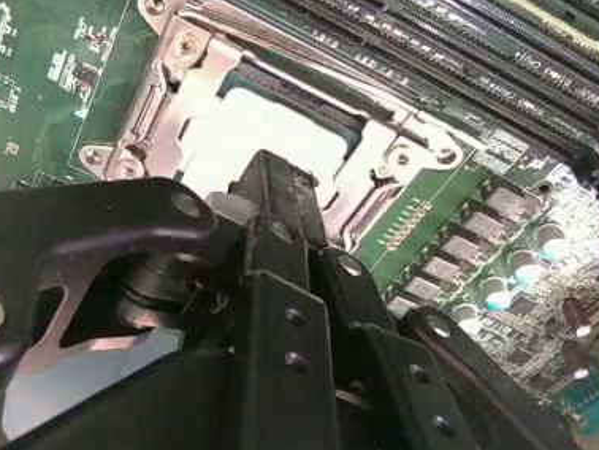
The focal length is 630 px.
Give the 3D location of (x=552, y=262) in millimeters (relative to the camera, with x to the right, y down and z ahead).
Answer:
(83, 12, 217)

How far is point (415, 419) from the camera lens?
0.277 feet

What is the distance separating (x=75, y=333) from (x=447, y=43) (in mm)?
123

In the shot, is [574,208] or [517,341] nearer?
[574,208]

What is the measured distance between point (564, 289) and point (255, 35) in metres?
0.14

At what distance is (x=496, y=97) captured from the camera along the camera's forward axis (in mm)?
180

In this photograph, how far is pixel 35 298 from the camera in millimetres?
73

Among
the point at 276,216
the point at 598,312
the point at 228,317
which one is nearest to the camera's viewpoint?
the point at 228,317

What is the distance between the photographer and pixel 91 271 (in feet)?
0.30

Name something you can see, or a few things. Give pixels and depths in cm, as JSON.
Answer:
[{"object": "cpu", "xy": [251, 130], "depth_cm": 18.3}]

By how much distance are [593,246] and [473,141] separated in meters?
0.06

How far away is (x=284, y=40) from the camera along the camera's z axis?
171 millimetres

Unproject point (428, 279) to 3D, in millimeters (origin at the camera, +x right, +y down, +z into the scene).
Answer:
(43, 18, 216)

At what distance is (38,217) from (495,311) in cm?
18.4

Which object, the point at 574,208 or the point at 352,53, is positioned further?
the point at 574,208

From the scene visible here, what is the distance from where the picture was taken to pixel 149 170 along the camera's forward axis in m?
0.19

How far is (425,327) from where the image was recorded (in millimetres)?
120

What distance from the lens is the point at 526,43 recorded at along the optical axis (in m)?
0.17
